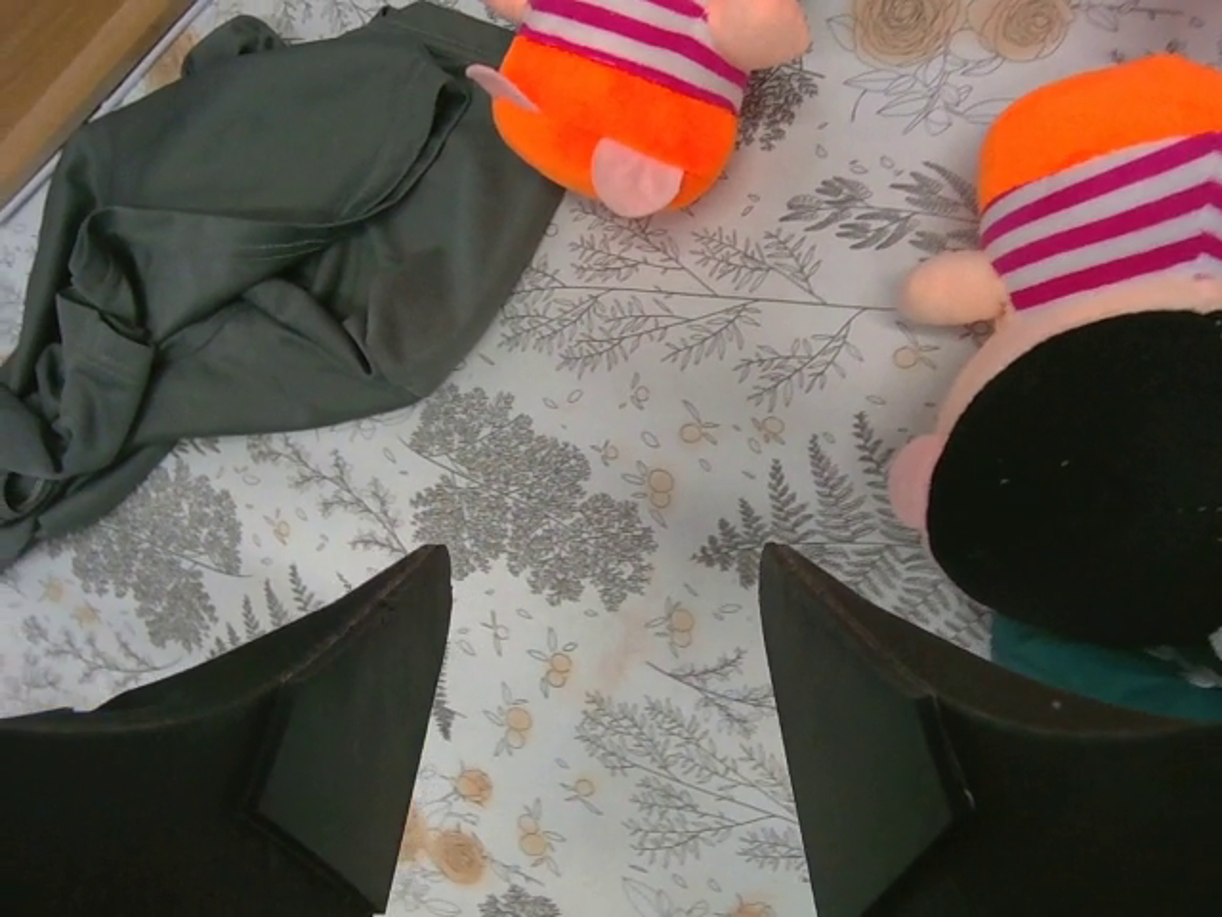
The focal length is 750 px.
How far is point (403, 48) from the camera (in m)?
0.318
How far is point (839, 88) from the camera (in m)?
0.284
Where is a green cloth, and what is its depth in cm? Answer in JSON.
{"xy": [1131, 679], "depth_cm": 20.4}
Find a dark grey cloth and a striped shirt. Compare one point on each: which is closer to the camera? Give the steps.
Dark grey cloth: at (287, 237), depth ≈ 33.6 cm
Striped shirt: at (1131, 214), depth ≈ 19.5 cm
Compare the depths: 19.5 < 33.6
Answer: striped shirt
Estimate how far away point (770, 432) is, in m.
0.302
